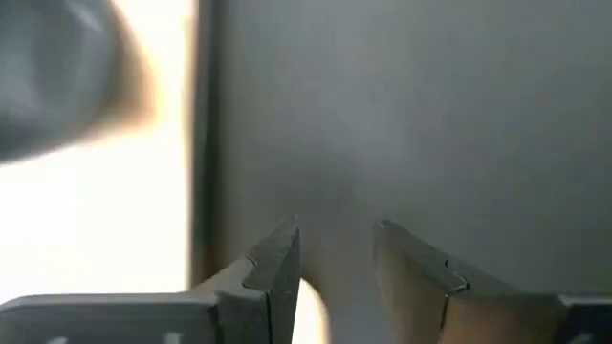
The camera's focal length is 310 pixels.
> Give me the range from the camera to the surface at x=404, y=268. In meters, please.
0.077 meters.
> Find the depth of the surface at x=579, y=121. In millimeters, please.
219 millimeters.
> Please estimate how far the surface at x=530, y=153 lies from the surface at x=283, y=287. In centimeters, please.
22.9 centimeters.
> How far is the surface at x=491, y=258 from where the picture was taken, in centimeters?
22.6 centimeters.
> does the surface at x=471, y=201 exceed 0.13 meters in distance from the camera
Yes.
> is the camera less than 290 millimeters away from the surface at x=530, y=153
Yes.
